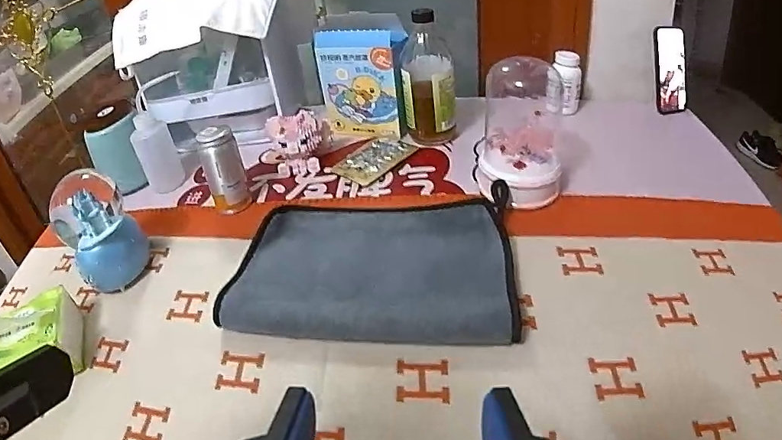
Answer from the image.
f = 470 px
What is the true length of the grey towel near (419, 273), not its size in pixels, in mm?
294
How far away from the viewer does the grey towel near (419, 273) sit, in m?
0.471
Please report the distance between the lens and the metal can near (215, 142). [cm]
52.9
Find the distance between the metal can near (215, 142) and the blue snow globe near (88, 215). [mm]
182
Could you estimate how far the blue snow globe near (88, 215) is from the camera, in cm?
46.6
